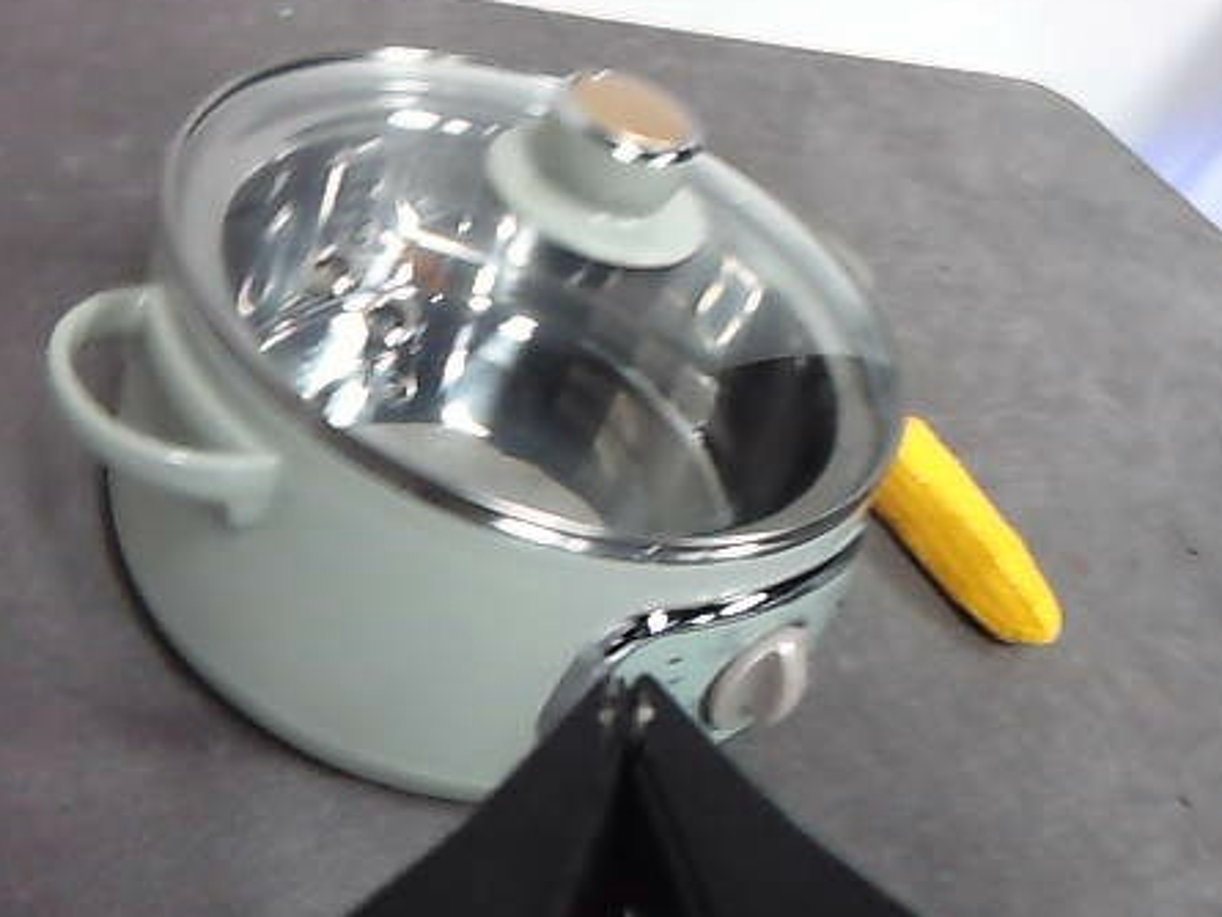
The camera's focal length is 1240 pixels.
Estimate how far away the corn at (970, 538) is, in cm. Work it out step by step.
Actual size: about 4.3 cm
Opposite edges: (929, 575), (1001, 512)
Apparent size = sqrt((1001 - 929)^2 + (575 - 512)^2) = 96 px
Depth = focal length * actual size / apparent size = 1240 * 4.3 / 96 = 55.5 cm
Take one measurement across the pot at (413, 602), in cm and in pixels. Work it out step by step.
Actual size: about 27.1 cm
Opposite edges: (111, 523), (872, 288)
Apparent size = sqrt((872 - 111)^2 + (523 - 288)^2) = 796 px
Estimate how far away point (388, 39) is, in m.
0.765
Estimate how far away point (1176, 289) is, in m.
0.917
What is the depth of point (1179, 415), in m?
0.774
